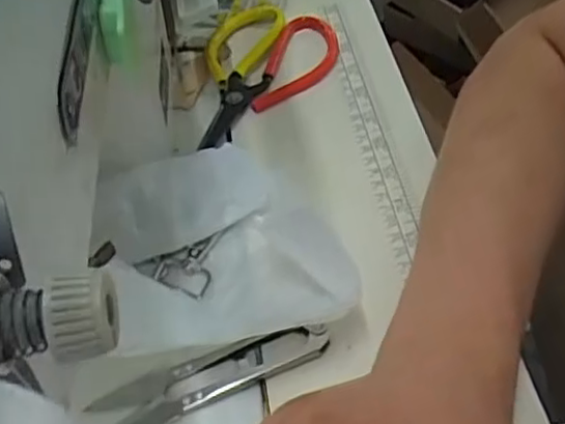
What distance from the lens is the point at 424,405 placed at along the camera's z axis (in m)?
0.264

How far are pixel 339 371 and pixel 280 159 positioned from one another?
138mm

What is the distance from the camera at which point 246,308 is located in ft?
1.147

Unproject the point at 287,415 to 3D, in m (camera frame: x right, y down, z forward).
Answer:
(0.002, 0.075, 0.263)

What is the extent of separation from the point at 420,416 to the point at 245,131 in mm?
233

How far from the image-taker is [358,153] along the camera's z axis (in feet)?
1.404

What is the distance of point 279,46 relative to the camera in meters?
0.498

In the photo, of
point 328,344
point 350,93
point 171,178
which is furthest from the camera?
point 350,93

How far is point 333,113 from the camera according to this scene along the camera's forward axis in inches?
18.22

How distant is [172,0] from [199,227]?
208mm

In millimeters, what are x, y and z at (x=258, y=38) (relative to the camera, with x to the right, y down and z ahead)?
(-17, -124, 495)

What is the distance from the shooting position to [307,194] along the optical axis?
404 mm

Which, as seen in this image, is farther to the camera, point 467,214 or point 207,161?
point 207,161

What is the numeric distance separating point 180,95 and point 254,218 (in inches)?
4.59

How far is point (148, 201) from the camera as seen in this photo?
37.0cm

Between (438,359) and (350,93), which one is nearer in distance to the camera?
(438,359)

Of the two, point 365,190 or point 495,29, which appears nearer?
point 365,190

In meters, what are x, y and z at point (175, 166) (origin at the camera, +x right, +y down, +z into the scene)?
(-0.059, -0.025, 0.385)

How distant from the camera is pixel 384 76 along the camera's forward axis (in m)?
0.713

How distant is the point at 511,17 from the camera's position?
1.313 meters

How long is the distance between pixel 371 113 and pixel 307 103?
43 mm

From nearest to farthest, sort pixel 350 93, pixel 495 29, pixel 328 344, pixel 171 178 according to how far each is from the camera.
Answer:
pixel 328 344, pixel 171 178, pixel 350 93, pixel 495 29

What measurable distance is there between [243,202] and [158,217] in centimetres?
4.8
